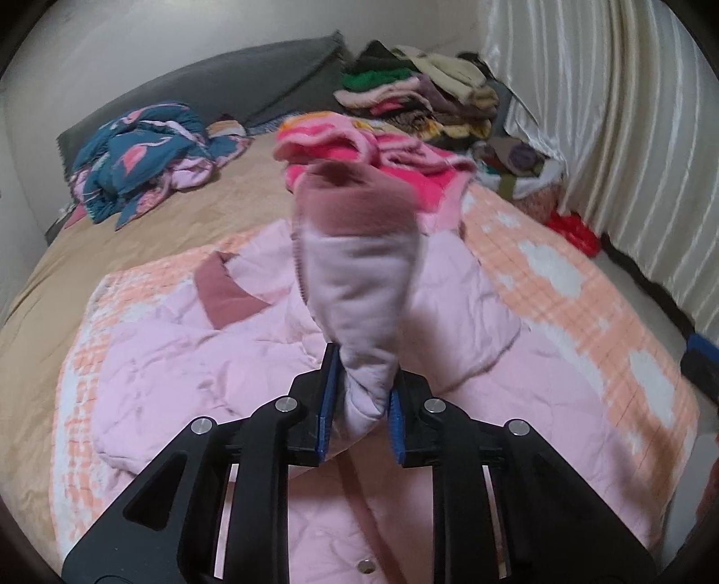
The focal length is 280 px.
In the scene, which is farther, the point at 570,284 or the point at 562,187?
the point at 562,187

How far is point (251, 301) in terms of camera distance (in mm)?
335

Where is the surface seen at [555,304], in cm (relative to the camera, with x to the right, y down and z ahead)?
(29.1, 2.8, 33.8)

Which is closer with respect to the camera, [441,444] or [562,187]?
[441,444]

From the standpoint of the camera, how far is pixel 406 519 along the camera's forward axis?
15.5cm

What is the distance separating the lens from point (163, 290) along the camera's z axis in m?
0.411

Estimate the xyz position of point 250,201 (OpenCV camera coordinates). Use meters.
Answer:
(-0.284, -0.222, 0.659)

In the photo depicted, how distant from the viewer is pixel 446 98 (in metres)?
1.231

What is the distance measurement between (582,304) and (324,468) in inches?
16.40

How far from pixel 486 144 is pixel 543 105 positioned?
0.501 metres

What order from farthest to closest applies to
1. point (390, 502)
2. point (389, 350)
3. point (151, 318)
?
point (151, 318), point (390, 502), point (389, 350)

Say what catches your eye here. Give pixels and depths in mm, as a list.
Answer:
- orange checked blanket [562,287]: 358 mm

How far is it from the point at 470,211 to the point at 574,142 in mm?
1265

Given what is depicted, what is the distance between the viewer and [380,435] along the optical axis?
0.215m

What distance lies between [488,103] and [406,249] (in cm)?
174.1

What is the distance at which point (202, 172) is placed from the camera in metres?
0.785

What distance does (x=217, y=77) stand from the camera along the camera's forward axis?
3.922 ft

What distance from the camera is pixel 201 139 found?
3.130 ft
